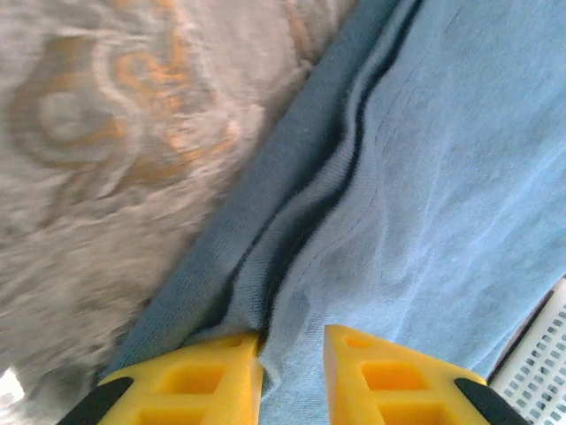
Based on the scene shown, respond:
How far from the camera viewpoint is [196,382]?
0.071 meters

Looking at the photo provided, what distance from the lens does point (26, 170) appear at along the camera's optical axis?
0.152ft

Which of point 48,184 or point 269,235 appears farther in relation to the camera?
point 269,235

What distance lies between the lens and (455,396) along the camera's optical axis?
0.188ft

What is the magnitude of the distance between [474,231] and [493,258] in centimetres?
3.4

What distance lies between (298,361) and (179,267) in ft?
0.152

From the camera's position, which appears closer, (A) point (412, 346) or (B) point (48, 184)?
(B) point (48, 184)

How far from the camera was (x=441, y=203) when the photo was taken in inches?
4.66

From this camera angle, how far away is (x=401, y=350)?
74 mm

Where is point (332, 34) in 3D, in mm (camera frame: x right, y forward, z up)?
(9, 66, 34)

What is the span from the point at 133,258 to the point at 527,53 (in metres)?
0.128

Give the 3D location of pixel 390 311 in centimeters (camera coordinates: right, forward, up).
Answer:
(3.6, 12.2, -3.5)

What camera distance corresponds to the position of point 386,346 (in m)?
0.075

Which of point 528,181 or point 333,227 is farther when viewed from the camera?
point 528,181

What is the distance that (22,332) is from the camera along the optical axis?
55 mm

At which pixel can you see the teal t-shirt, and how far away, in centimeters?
(442, 177), 11.2 centimeters

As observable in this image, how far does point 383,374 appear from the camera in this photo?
7.1cm

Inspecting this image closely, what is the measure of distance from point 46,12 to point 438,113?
0.088 metres
